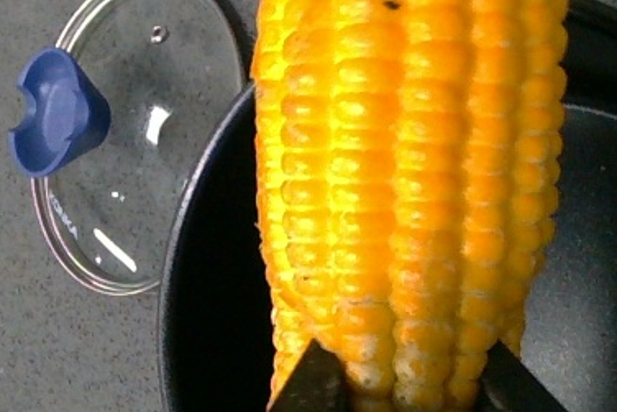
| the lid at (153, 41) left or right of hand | left |
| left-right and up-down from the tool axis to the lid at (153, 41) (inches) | 3.7 to the left / 1.1 down |
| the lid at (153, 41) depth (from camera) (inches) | 12.5 |
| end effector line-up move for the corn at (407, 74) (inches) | 0.1 to the right / 1.6 up |
